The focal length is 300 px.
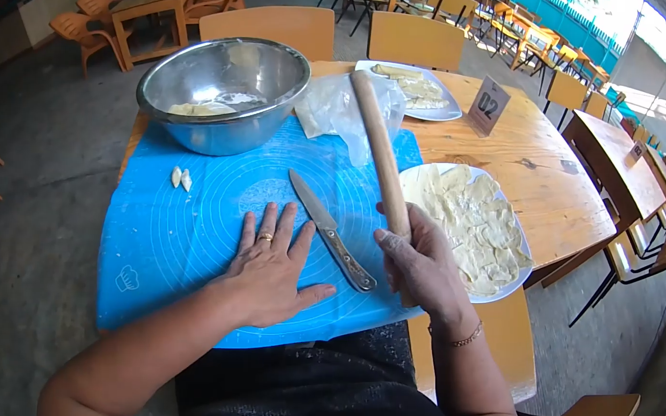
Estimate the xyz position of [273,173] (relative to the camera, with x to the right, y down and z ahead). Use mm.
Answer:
(-88, -52, 435)

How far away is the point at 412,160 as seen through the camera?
504 millimetres

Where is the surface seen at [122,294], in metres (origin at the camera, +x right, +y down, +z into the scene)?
(-0.260, 0.106, 0.289)

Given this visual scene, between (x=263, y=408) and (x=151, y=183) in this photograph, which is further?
(x=151, y=183)

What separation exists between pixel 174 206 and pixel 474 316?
400mm

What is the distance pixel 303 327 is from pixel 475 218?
1.052ft

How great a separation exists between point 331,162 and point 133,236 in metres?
0.317

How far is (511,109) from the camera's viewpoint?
74.2 cm

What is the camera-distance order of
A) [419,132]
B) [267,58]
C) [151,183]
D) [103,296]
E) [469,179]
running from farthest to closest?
1. [419,132]
2. [469,179]
3. [267,58]
4. [151,183]
5. [103,296]

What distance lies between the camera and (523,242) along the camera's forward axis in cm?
42.4

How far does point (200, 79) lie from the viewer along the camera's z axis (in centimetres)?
49.8

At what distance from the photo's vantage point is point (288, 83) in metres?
0.456

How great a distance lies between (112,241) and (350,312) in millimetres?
334

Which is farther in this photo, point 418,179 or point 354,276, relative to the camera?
point 418,179

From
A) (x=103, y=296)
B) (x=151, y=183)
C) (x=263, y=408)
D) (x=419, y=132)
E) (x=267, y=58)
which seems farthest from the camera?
(x=419, y=132)

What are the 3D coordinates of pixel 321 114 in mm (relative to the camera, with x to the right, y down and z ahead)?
(-16, -149, 458)

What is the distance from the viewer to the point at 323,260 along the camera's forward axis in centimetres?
36.6

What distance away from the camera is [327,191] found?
43.0 centimetres

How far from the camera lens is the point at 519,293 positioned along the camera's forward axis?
732 millimetres

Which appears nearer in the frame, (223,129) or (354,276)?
(354,276)

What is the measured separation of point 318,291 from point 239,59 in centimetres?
38.2

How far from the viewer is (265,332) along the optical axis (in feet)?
1.000

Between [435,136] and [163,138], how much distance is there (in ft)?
1.656
